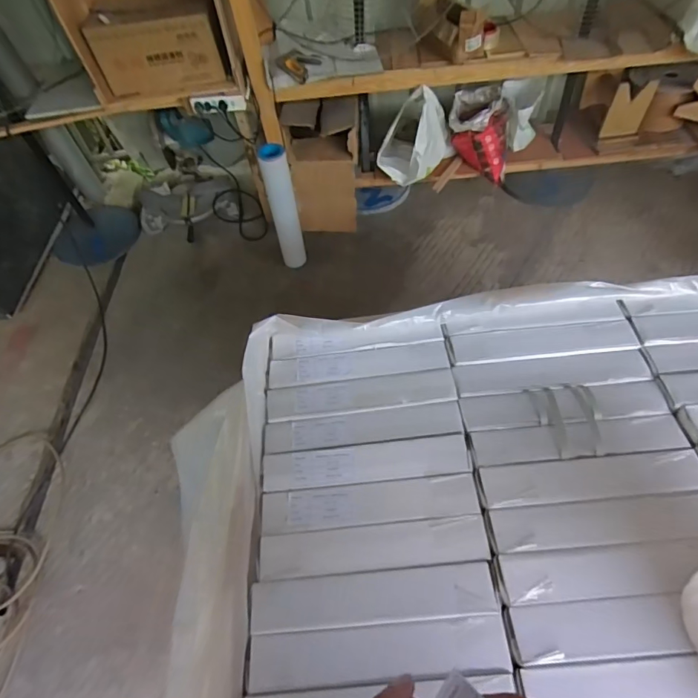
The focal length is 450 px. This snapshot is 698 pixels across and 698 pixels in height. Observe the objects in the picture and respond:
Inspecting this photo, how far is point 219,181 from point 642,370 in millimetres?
2173

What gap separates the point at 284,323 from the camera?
2.634 ft

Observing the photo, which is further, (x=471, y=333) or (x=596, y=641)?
(x=471, y=333)

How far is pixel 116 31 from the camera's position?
5.082ft

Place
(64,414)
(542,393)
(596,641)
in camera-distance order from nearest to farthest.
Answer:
(596,641)
(542,393)
(64,414)

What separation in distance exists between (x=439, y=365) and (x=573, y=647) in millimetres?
423

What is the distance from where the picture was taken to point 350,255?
6.701 ft

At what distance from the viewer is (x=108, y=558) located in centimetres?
139.8

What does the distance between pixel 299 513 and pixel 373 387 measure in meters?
0.238

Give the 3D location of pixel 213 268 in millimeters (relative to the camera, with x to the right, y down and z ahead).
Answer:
(-686, -408, 2264)

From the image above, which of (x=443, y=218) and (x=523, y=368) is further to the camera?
(x=443, y=218)

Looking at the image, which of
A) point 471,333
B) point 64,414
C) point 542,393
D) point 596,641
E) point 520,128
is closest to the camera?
point 596,641

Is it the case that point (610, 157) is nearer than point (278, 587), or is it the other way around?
point (278, 587)

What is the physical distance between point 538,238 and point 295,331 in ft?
5.532

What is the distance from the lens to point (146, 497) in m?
1.511

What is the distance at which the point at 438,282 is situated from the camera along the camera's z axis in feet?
6.262

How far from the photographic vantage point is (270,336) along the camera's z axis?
2.725 ft

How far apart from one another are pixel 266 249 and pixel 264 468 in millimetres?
1536

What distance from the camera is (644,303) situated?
79.9 centimetres

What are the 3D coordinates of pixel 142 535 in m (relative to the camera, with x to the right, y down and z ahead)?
(-0.671, 0.606, 1.456)

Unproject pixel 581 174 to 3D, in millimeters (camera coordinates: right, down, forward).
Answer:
(1122, -846, 2163)

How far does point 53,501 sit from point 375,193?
1899 millimetres

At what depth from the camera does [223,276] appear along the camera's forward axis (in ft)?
6.497
